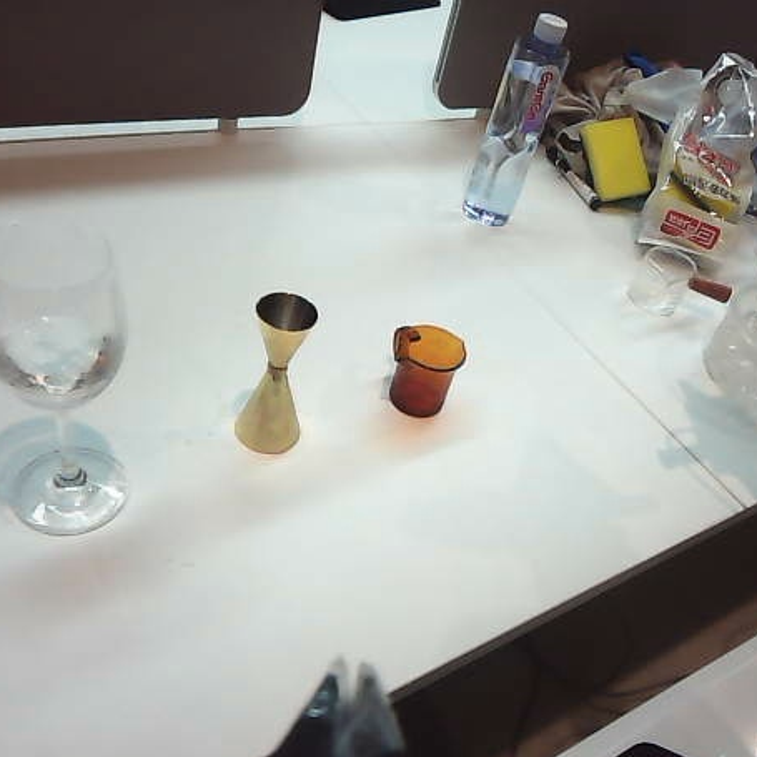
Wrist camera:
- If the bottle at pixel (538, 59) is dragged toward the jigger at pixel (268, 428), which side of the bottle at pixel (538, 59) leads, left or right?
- Left.
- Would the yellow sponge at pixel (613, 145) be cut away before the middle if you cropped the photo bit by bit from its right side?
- Yes.
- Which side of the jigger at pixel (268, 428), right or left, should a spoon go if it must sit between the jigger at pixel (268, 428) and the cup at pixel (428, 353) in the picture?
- Right.
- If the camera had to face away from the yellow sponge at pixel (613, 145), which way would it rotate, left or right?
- Left.
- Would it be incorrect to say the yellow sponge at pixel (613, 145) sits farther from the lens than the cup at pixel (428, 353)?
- No.
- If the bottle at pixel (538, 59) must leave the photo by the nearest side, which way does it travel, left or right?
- Right.
